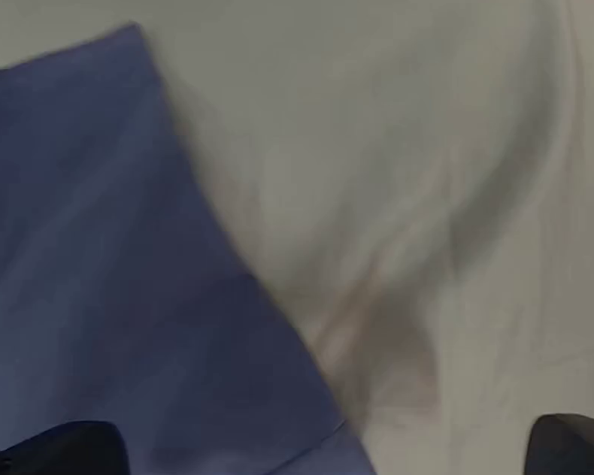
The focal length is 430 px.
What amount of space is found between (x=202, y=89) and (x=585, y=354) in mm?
179

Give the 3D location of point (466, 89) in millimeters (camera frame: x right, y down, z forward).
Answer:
(74, -65, 171)

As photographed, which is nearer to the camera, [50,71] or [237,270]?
[237,270]

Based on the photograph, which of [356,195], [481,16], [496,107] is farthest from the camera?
[481,16]

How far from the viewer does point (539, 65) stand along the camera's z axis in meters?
0.18

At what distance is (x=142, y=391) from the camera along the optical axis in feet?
0.38

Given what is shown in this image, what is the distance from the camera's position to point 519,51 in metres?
0.19

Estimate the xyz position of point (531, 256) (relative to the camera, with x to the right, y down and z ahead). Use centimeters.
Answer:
(8.8, 0.7, 14.5)

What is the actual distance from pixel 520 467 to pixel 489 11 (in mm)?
218

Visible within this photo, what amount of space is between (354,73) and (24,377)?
0.17m

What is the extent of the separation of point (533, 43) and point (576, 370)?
6.60 inches

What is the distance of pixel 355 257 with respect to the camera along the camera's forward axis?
0.14 m

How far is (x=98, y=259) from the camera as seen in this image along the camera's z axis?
0.13 meters

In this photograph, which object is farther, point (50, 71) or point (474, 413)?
point (50, 71)

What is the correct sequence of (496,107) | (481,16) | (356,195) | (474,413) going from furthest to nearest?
(481,16), (496,107), (356,195), (474,413)

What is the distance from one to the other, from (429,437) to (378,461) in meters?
0.02

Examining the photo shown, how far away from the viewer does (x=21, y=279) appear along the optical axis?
0.12 m

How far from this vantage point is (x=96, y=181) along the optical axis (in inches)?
5.49

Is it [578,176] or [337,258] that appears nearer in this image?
[337,258]

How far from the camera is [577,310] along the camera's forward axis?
13.9cm

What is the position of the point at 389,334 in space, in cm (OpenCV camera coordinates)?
(2.9, 3.1, 13.1)

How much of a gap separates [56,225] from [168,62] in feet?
0.26

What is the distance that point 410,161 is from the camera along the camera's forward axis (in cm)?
15.4
